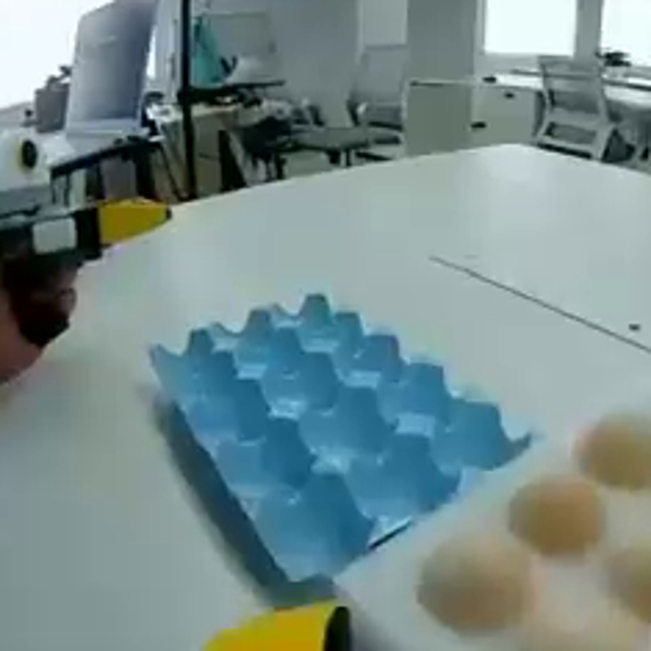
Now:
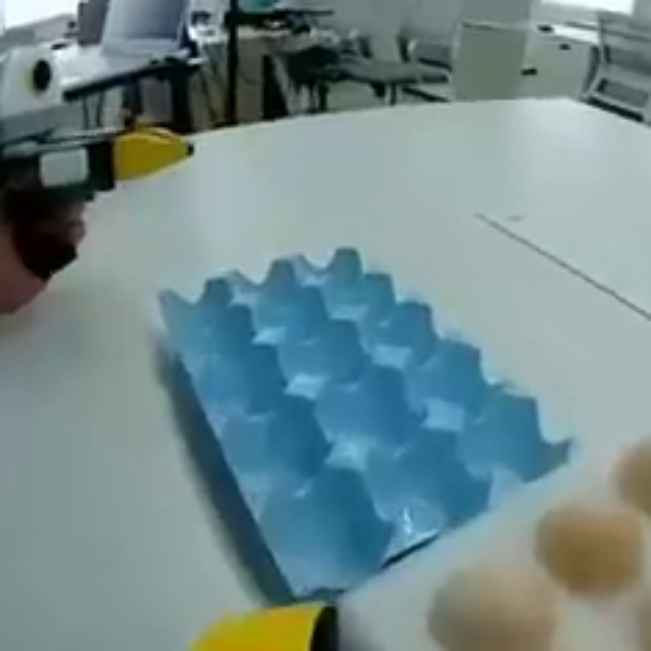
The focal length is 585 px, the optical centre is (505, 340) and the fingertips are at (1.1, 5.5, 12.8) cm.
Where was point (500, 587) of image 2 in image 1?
[478, 556]
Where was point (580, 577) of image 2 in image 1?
[550, 543]
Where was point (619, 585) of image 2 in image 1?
[586, 546]
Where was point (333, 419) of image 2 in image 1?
[315, 435]
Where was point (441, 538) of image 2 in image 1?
[419, 522]
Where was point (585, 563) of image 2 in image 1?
[554, 531]
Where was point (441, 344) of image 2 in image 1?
[409, 368]
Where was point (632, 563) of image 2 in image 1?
[598, 527]
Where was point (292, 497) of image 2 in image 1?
[284, 505]
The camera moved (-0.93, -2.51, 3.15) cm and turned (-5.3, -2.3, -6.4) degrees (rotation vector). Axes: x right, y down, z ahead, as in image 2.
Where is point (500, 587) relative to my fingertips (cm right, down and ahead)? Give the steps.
Same point in image 1: (478, 556)
Lens distortion: large, but it has little effect on this depth
With the camera's turn undone = (478, 556) rotated by (5.3, 2.3, 6.4) degrees = (482, 493)
Parallax in y = 493 − 587 = -94 px
Pixels from centre = 493 − 340 = 153 px
Depth = (focal length × move down − pixels from centre × move ahead) ÷ parallax = (585 × (-2.51) − 153 × 3.15) ÷ (-94) = (-1468.35 − 481.95) ÷ (-94) = -1950.3 ÷ (-94) = 20.7 cm
Right of the camera ≈ -0.2 cm
Down from the camera ≈ 9.4 cm
From the fingertips = (right, down, depth) − fingertips = (-0.2, 9.4, 20.7) − (1.1, 5.5, 12.8) = (-1.3, 3.9, 7.9) cm
If I closed now, would that point be between the fingertips? no
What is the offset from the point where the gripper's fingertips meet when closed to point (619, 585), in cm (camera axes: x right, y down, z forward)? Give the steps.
Same point in image 1: (586, 546)
Lens distortion: too large to triangulate
Depth ≈ 20.5 cm
Right of the camera ≈ 4.3 cm
Down from the camera ≈ 9.3 cm
From the fingertips = (right, down, depth) − fingertips = (4.3, 9.3, 20.5) − (1.1, 5.5, 12.8) = (3.2, 3.8, 7.7) cm
If I closed now, would that point be between the fingertips? no
